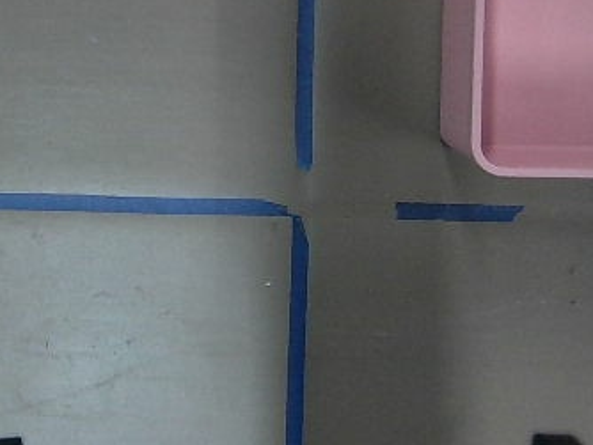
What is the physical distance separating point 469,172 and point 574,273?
8.7 cm

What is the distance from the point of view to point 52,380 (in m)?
0.499

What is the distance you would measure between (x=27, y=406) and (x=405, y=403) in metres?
0.229

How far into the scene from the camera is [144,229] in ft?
1.610

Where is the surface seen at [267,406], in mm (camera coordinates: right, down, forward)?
(-18, 111, 509)

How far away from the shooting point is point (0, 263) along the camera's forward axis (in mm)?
488

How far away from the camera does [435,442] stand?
0.518 m

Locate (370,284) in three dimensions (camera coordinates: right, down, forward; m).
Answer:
(0.043, 0.037, 0.503)

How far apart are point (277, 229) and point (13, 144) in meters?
0.167

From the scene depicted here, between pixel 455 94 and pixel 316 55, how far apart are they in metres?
0.089

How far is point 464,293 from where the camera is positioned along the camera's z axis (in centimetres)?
50.7

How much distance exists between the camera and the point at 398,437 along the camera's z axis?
516mm

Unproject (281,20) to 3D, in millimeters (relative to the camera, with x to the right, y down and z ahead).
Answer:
(-9, -120, 480)

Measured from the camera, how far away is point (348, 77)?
0.487 m

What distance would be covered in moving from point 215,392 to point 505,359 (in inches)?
6.87

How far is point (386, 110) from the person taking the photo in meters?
0.491

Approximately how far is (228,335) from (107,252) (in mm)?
89

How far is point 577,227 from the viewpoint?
506 millimetres
